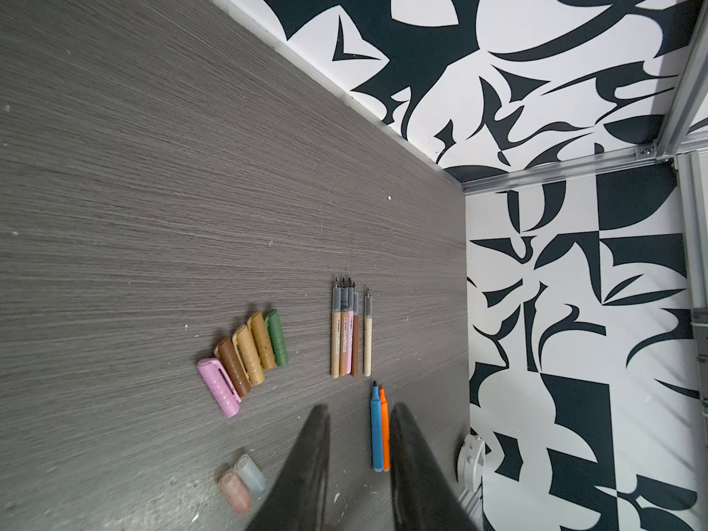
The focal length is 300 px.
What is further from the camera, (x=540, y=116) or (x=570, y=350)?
(x=570, y=350)

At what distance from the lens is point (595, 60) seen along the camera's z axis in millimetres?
410

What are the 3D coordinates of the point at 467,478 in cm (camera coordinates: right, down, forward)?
(25.6, 44.8, 68.4)

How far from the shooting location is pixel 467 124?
0.57 metres

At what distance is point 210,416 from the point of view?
0.917 feet

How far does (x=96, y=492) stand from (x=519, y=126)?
0.76 m

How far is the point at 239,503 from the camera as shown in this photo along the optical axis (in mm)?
287

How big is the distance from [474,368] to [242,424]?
0.73 metres

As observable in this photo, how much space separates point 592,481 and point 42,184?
1.03 meters

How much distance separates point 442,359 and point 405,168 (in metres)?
0.40

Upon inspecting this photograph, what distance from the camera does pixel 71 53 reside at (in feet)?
0.69

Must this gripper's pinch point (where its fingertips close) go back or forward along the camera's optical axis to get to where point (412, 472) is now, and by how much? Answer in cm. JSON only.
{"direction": "back", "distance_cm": 2.9}

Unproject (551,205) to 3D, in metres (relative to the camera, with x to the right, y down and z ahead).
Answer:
(0.512, -0.148, 0.756)

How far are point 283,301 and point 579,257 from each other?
73.2cm

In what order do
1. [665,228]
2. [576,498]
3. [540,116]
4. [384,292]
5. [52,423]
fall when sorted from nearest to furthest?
1. [52,423]
2. [384,292]
3. [540,116]
4. [665,228]
5. [576,498]

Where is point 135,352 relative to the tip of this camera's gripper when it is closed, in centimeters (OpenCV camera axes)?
(-17.1, 1.6, 14.1)

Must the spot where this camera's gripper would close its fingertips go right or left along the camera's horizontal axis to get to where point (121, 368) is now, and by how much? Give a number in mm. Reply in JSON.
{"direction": "left", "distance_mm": 176}

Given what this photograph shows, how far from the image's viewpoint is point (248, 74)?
0.32 meters

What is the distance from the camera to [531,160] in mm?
728

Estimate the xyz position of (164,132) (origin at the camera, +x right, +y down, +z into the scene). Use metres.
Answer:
(-0.163, -0.108, 0.254)

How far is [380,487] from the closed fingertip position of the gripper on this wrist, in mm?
475

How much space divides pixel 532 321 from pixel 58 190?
89.5 cm

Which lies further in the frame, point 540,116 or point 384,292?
point 540,116

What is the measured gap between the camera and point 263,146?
1.080 feet

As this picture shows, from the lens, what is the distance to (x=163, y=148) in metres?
0.25

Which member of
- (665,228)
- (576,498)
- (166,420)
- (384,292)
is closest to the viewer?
(166,420)

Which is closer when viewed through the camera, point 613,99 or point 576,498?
point 613,99
